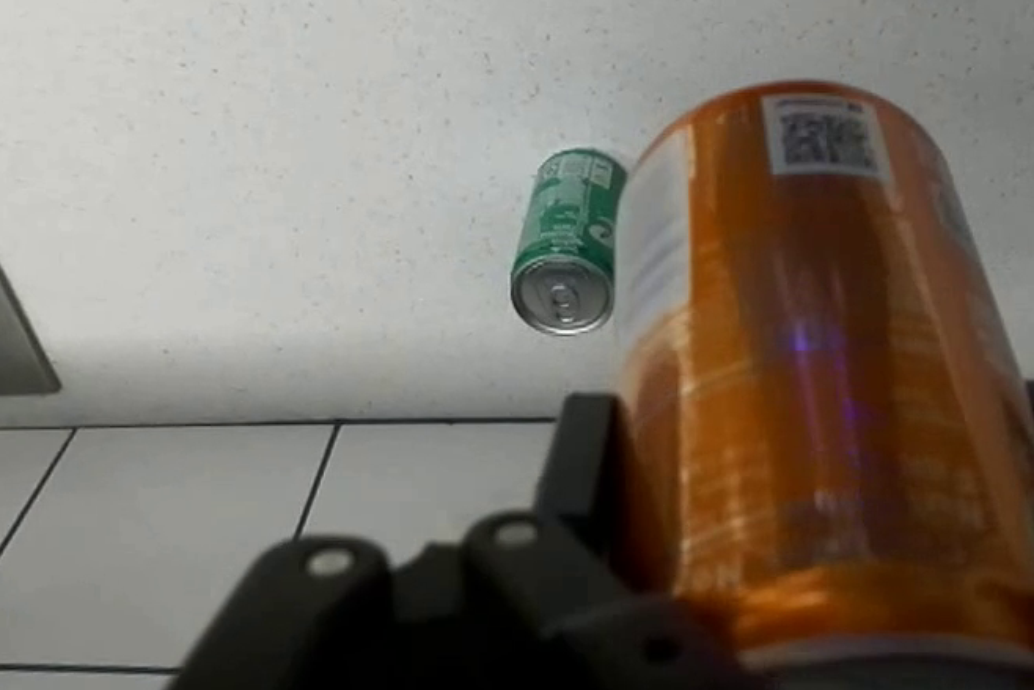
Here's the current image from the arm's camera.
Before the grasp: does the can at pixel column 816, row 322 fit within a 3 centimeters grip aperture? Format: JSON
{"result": false}
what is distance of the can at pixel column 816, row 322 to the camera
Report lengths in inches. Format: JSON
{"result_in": 5.6}
